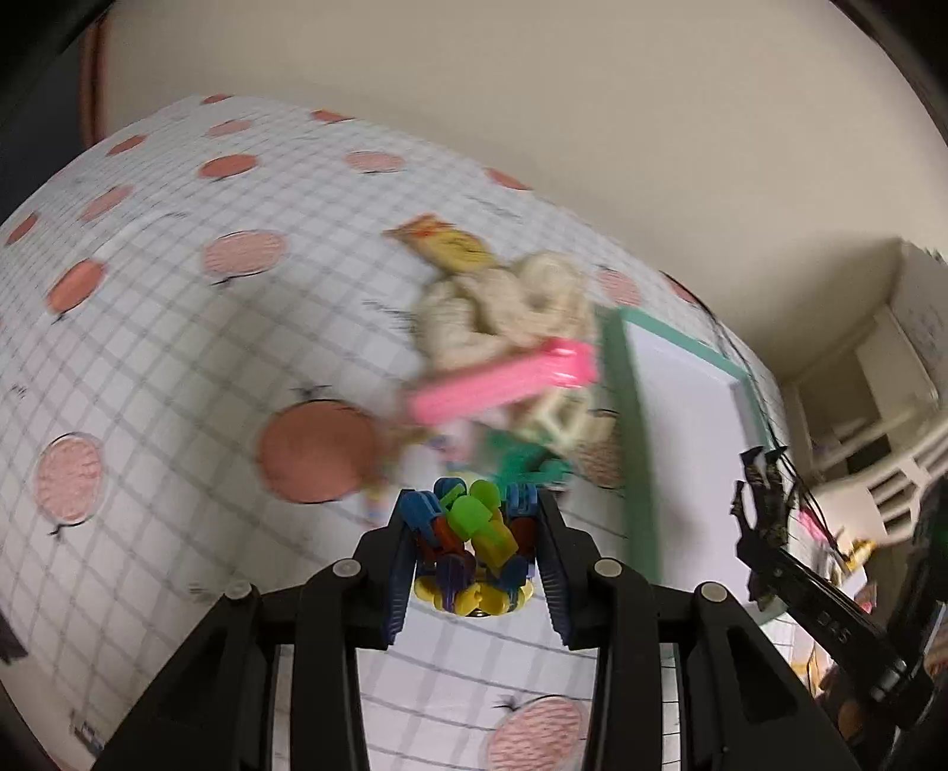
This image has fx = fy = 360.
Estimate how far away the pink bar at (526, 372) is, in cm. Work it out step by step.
Actual span ~ 10.9 cm
Endpoints: (407, 404), (593, 355)
Span in the image = sqrt((593 - 407)**2 + (404 - 355)**2) = 192 px
Distance from the camera = focal length * actual span / span in the image = 360 * 10.9 / 192 = 20.4 cm
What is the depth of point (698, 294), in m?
0.49
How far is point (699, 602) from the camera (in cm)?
6.1
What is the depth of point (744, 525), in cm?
17.9
